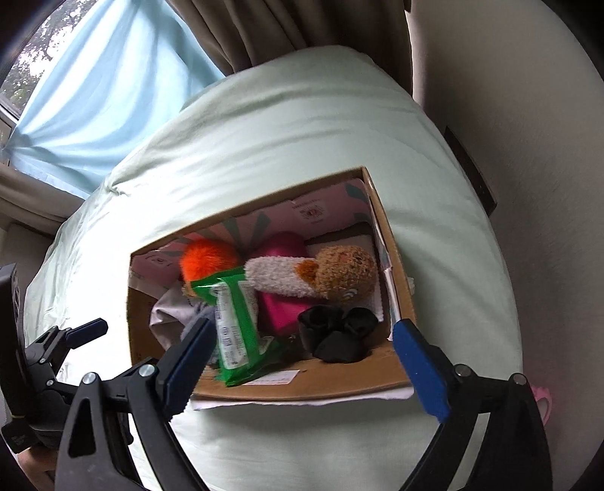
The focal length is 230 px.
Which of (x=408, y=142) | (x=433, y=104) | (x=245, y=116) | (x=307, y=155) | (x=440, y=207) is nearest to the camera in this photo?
(x=440, y=207)

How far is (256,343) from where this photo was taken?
0.194m

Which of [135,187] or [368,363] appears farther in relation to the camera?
[135,187]

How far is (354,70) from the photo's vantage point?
330 mm

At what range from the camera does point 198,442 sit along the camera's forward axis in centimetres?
25.3

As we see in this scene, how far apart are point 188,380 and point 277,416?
0.703ft

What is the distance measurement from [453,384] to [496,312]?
0.645 feet

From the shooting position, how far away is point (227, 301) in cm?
19.0

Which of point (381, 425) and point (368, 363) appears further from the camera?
point (381, 425)

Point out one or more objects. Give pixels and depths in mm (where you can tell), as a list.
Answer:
- wall (536, 189)
- black cloth (340, 332): 193 mm
- open cardboard box (286, 389): 156 mm
- green wipes pack (233, 332): 182 mm

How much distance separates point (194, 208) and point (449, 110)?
2.008 feet

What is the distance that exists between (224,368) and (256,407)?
0.116 metres

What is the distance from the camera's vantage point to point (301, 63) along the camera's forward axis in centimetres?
35.9

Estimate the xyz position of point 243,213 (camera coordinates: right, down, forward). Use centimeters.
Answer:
(-5.5, -4.1, 20.9)

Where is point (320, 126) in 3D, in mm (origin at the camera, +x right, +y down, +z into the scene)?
(28, -208, 326)

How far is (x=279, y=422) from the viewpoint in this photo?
232 millimetres

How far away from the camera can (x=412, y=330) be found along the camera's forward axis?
9.9cm

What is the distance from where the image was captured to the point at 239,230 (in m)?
0.232
